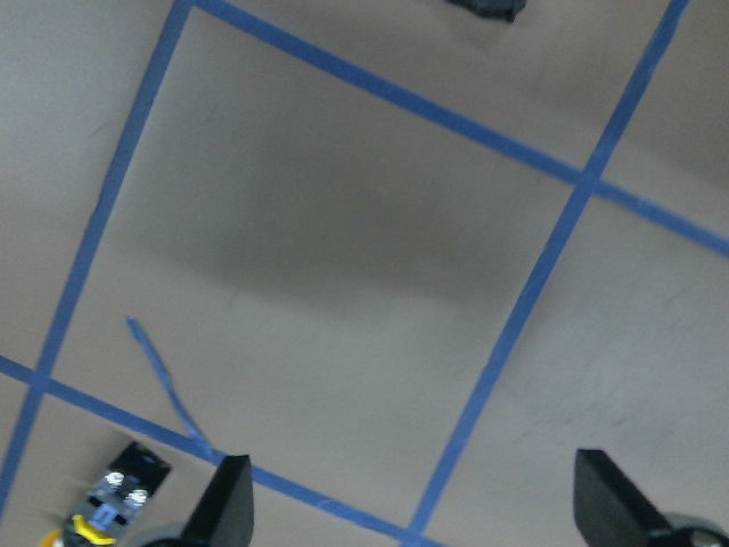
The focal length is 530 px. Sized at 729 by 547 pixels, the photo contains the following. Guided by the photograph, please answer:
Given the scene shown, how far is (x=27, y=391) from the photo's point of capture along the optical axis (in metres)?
0.313

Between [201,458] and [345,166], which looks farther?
[201,458]

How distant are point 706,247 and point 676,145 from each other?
0.198ft

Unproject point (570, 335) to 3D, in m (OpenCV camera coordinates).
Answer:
(0.117, 0.035, 0.305)

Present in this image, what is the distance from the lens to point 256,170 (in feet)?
0.966

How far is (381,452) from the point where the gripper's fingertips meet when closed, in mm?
162

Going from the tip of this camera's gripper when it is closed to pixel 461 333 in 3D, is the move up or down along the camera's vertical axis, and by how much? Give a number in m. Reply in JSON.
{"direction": "up", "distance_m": 0.024}

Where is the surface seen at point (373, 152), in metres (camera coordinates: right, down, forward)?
(0.003, -0.068, 0.292)

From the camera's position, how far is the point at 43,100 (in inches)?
11.43

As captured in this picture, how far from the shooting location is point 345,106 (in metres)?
0.289

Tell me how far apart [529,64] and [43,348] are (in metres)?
0.319

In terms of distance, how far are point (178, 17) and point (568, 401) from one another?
30.7 cm

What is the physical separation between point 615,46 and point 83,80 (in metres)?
0.289

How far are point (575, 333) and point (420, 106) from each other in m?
0.156

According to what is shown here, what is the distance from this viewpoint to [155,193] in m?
0.296

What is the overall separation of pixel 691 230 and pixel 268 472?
0.282m

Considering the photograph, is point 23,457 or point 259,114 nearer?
point 259,114

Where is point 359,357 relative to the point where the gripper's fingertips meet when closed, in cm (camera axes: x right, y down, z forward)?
(-1.7, -1.0, 14.8)

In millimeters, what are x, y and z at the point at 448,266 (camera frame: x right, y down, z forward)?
(46, -5, 300)

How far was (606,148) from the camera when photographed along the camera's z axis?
290 mm

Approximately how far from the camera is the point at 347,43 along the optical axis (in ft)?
0.934

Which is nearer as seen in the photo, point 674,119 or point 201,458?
point 674,119

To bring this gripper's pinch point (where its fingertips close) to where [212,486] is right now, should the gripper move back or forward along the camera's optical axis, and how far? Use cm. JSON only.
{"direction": "back", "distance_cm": 3.3}

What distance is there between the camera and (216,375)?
0.310 meters

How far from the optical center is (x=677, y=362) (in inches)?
12.05
